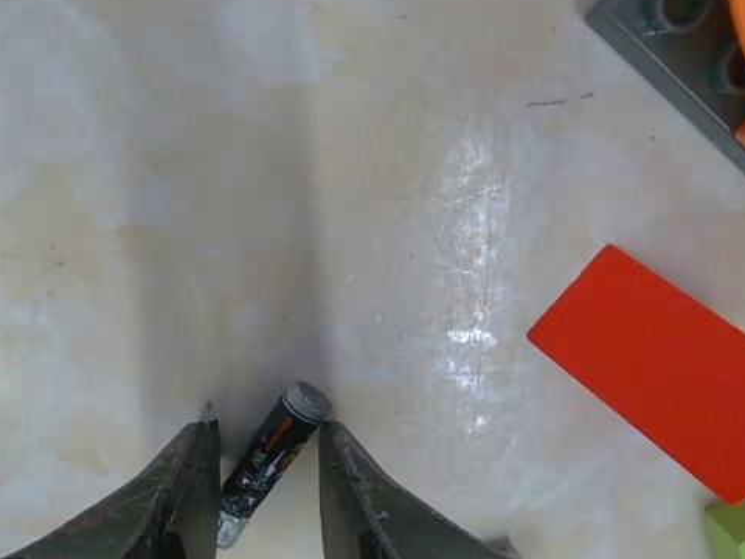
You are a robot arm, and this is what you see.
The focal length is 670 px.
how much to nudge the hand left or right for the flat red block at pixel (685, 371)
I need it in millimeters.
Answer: right: 80 millimeters
